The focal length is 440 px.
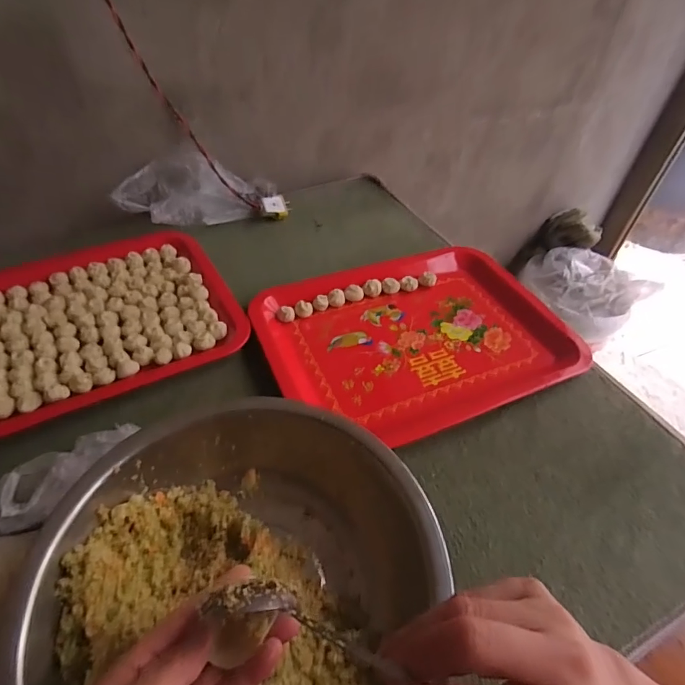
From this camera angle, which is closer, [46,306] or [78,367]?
[78,367]

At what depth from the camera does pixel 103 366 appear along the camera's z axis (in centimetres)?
47.8

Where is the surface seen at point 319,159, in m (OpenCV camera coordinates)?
(-0.042, -0.337, 0.802)

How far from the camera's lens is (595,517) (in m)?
0.415

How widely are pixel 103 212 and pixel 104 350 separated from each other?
0.264 meters

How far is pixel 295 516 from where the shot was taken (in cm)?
40.1

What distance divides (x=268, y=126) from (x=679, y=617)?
802 millimetres

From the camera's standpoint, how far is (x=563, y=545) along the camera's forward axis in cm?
39.5

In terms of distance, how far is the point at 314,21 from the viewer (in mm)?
661

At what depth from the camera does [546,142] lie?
1.047 meters

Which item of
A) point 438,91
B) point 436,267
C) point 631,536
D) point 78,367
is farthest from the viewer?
point 438,91

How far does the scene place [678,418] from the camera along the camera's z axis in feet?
4.320

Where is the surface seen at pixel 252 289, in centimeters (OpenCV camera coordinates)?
(-12.1, -7.1, 58.7)

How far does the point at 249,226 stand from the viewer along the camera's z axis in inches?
27.72

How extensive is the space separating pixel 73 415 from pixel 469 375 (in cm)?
44.0

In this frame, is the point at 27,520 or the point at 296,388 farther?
the point at 296,388

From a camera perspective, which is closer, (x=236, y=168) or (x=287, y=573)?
(x=287, y=573)

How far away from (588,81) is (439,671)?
3.909 feet

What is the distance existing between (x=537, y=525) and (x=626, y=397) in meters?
0.211

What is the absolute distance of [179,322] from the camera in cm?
53.3

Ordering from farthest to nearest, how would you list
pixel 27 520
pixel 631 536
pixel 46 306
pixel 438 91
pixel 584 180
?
pixel 584 180 > pixel 438 91 > pixel 46 306 > pixel 631 536 > pixel 27 520

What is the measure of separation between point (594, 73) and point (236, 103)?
2.679 ft

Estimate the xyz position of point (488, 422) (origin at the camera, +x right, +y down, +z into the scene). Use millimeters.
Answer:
(159, 87, 476)
